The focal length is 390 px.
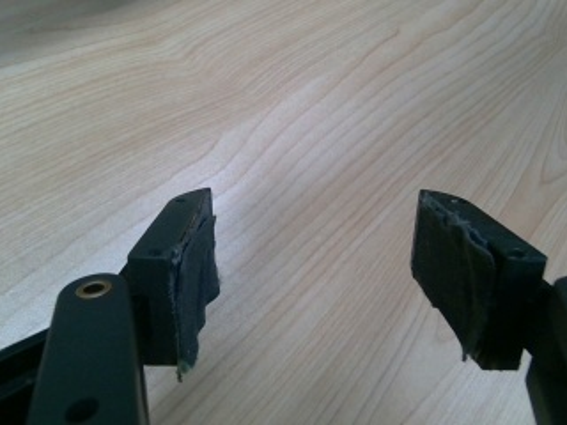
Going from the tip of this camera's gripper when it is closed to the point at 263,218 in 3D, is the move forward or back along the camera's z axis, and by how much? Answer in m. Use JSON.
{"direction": "forward", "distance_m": 0.053}

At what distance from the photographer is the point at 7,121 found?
15.3cm

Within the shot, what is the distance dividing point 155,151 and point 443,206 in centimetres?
12.2

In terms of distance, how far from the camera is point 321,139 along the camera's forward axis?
194 millimetres

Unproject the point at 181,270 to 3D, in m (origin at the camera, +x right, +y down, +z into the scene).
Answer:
(-0.020, 0.011, 0.074)

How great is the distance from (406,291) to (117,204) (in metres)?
0.13

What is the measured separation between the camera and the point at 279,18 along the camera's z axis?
225 mm

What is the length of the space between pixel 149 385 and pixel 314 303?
0.220 feet

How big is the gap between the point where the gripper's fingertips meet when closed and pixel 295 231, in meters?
0.06

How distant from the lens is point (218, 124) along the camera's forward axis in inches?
7.10

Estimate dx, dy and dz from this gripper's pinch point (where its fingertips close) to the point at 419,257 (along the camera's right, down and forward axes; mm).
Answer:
(27, 10, -11)

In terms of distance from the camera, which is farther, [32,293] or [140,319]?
[32,293]

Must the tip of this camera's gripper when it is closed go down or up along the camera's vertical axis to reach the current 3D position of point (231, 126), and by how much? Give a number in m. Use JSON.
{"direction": "up", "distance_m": 0.043}

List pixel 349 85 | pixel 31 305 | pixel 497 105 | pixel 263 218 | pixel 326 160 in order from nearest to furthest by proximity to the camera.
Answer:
pixel 31 305, pixel 263 218, pixel 326 160, pixel 349 85, pixel 497 105

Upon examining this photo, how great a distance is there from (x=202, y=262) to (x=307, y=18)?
0.640 ft

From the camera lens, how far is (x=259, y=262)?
0.16 metres

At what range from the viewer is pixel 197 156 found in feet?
0.56

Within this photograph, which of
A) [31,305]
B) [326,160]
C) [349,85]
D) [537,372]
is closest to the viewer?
[537,372]

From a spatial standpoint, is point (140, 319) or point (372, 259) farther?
point (372, 259)

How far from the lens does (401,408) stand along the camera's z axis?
14.6cm

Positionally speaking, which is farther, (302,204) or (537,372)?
(302,204)

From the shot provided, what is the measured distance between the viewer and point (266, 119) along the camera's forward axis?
19.0 cm

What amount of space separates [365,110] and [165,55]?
0.11 m

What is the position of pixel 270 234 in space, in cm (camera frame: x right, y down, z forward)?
(-0.6, 0.9, 16.3)

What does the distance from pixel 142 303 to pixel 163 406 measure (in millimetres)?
72

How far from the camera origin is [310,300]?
0.15m

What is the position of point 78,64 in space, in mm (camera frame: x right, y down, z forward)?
(-94, -68, 174)
